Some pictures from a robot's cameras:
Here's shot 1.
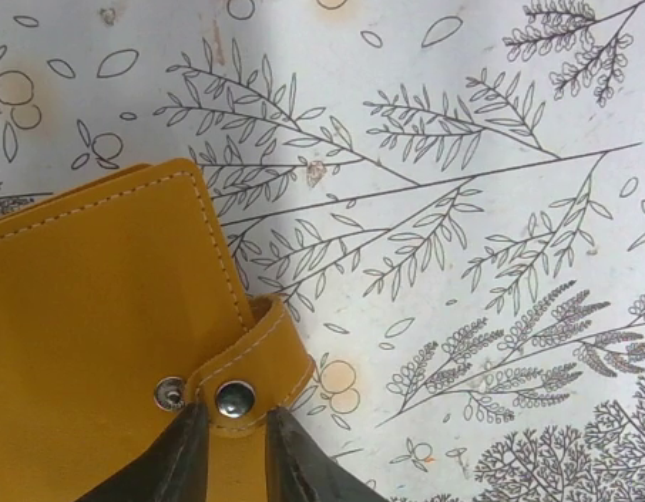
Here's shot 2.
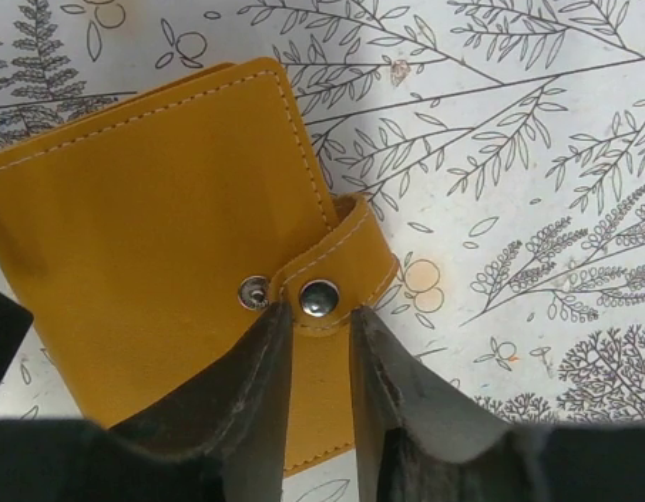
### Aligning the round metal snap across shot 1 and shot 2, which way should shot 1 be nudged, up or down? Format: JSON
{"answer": "up"}

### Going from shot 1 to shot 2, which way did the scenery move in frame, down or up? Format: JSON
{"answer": "up"}

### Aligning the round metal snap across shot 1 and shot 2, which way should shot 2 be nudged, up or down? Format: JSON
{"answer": "down"}

